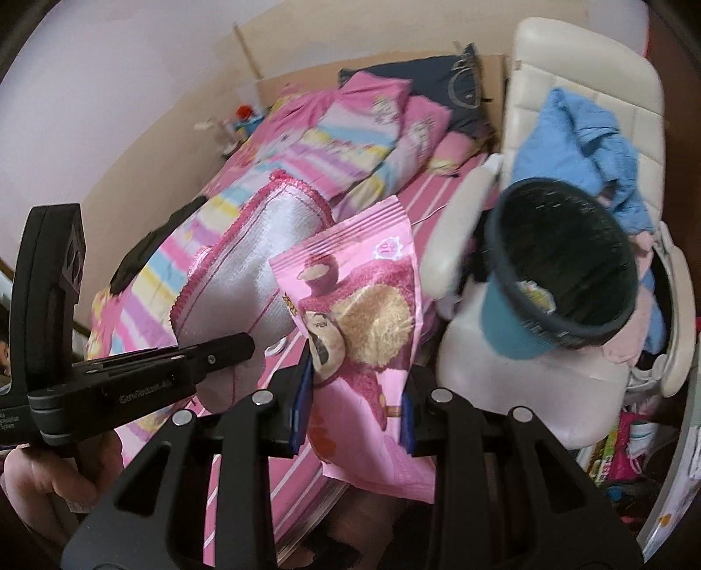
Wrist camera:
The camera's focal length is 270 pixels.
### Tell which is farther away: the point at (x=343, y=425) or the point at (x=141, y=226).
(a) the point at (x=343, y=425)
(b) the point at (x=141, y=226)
b

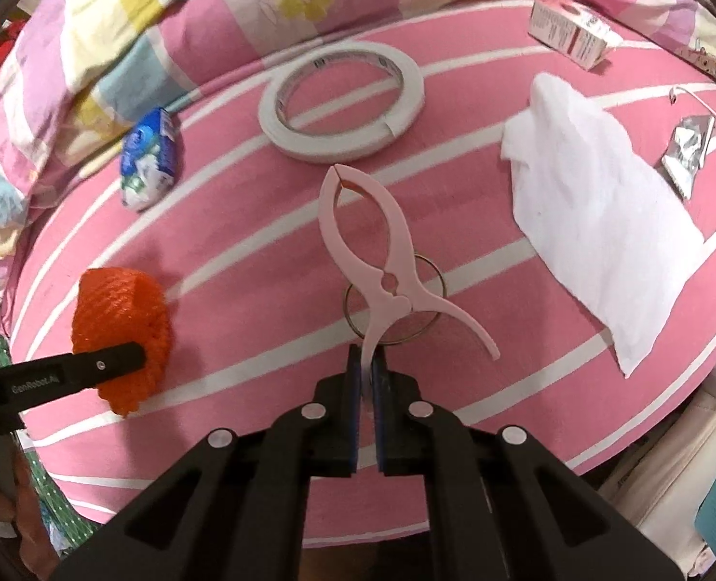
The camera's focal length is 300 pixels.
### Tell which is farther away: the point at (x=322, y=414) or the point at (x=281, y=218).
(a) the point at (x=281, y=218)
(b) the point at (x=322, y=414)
a

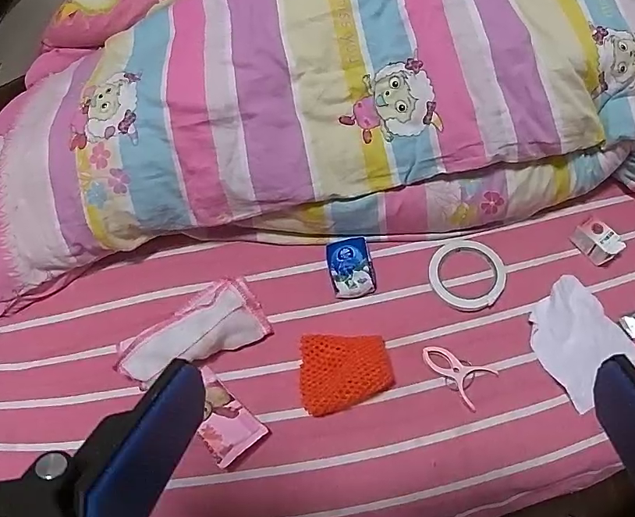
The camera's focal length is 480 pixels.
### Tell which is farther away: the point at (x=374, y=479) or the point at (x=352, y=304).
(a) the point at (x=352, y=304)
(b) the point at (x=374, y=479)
a

